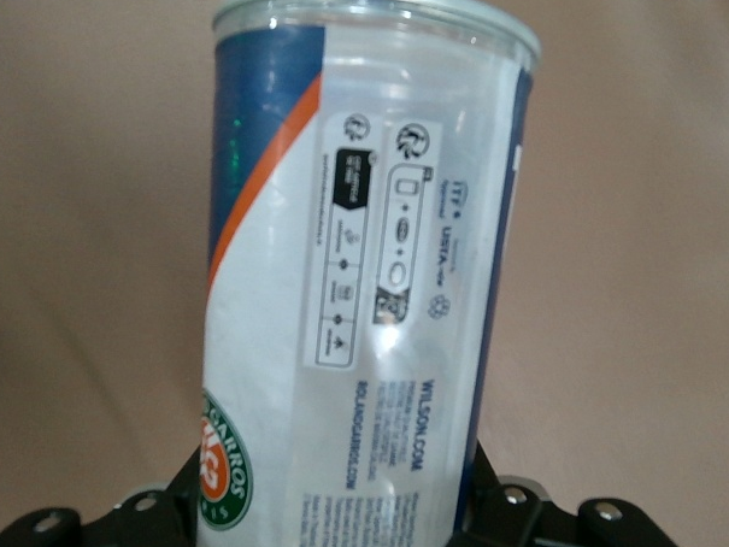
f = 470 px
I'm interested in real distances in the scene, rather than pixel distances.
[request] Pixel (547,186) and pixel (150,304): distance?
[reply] 10.5 inches
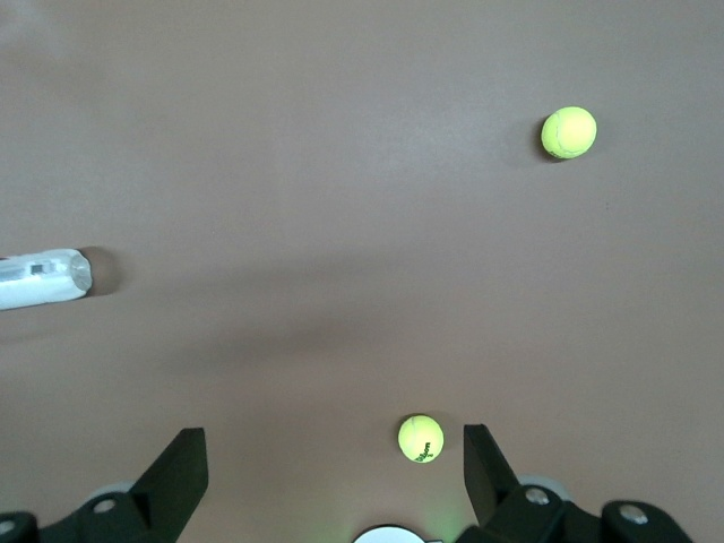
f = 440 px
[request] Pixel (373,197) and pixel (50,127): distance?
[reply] 19.0 inches
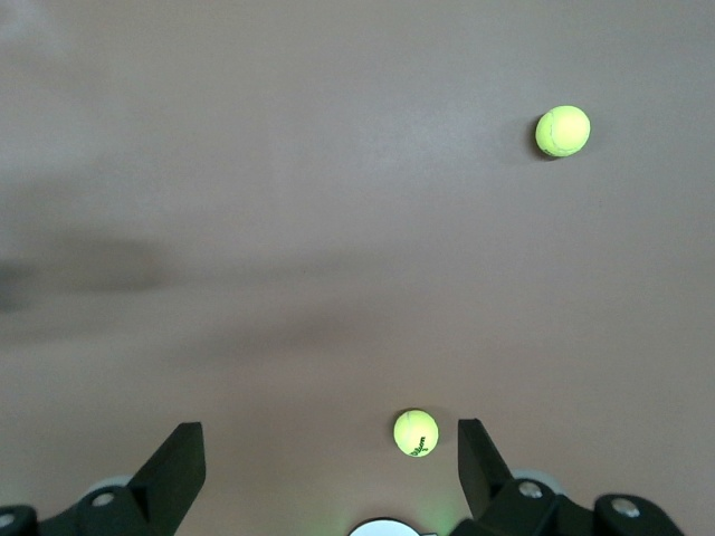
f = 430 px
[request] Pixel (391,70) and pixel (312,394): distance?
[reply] 19.9 inches
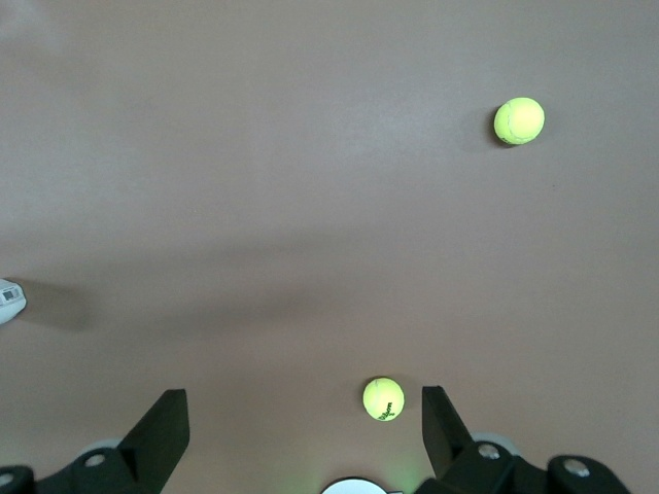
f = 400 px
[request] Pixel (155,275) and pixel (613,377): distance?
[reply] 31.8 inches
